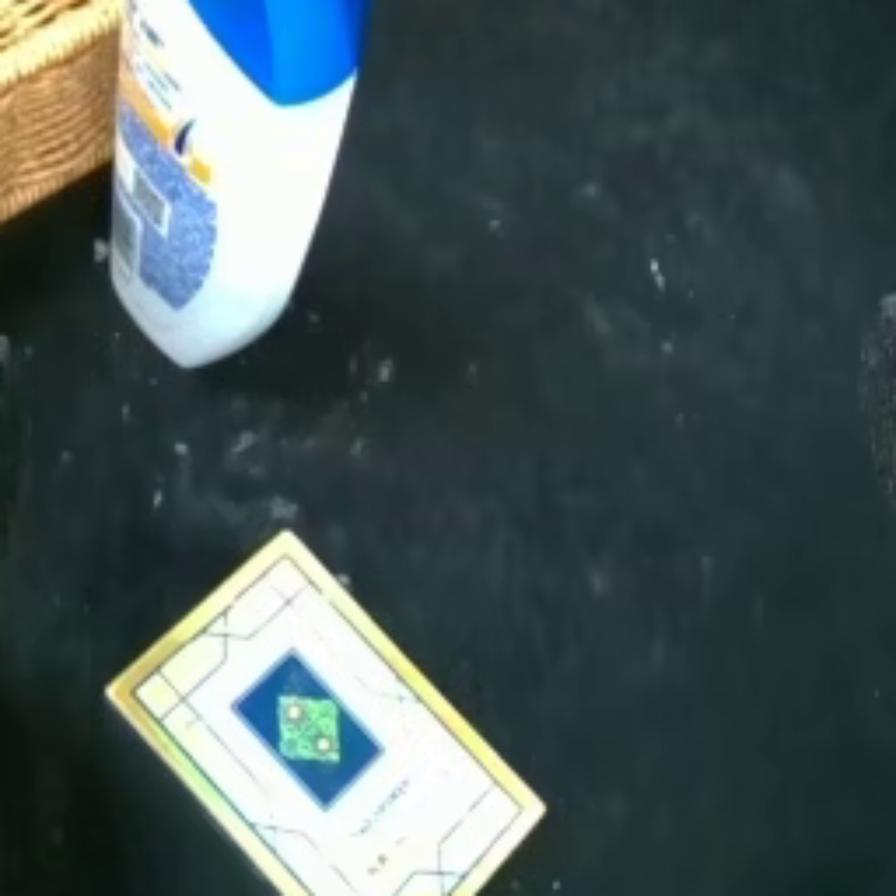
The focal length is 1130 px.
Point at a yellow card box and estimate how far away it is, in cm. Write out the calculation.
Location: (365, 799)
Opposite edges: (243, 845), (423, 680)
Size in the image = √((423 - 243)² + (845 - 680)²) = 244 px
Actual size ≈ 6.0 cm
Distance = focal length · actual size / size in the image = 1130 · 6.0 / 244 = 27.8 cm
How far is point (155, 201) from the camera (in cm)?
26.3
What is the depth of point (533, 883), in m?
0.290
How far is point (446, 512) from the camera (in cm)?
32.5
